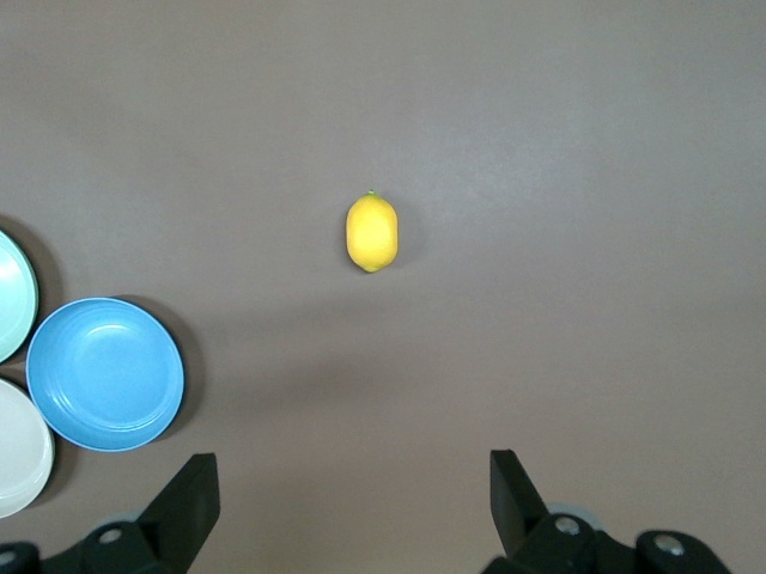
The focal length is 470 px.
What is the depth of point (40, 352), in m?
0.569
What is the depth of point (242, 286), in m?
0.577
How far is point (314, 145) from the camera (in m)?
0.554
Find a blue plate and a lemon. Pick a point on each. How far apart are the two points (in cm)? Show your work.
Blue plate: pixel (104, 370), depth: about 58.1 cm
Lemon: pixel (371, 221), depth: about 51.4 cm
Gap in the image plane: about 38.3 cm
Depth gap = 58.1 - 51.4 = 6.7 cm
Distance = sqrt(gap in the image plane^2 + depth gap^2) = sqrt(38.3^2 + 6.7^2) = 38.9 cm
